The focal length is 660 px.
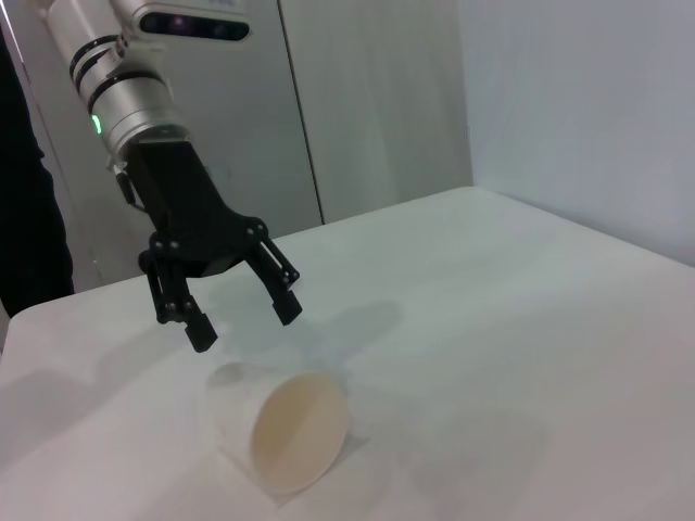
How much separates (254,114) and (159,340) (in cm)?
135.5

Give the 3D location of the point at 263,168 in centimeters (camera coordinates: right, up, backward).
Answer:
(-26.9, 27.6, -193.3)

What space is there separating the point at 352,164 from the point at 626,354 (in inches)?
49.55

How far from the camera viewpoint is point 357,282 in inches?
26.20

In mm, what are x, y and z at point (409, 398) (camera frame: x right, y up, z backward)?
(39, -98, -471)

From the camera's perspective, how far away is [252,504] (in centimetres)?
39.6

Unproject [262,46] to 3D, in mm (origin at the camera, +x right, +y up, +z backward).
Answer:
(-254, 595, -1815)

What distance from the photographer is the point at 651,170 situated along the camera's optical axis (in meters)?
0.613

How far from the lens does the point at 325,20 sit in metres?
1.572

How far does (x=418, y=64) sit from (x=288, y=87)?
27.53 inches

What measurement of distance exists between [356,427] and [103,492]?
16.8cm

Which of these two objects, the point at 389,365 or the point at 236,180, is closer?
the point at 389,365

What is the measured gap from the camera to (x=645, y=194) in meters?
0.629

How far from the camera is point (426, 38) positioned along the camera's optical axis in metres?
1.205

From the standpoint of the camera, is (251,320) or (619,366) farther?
(251,320)

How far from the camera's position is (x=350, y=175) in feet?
5.622

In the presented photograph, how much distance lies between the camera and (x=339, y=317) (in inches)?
23.68

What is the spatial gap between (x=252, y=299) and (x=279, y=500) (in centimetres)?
29.8

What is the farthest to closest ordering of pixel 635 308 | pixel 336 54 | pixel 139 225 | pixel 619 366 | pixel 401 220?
pixel 139 225 > pixel 336 54 > pixel 401 220 > pixel 635 308 > pixel 619 366

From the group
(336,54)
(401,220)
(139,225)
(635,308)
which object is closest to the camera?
(635,308)

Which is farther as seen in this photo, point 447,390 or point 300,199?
point 300,199

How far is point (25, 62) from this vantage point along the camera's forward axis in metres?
1.688

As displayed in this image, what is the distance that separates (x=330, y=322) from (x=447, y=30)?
73.3 cm
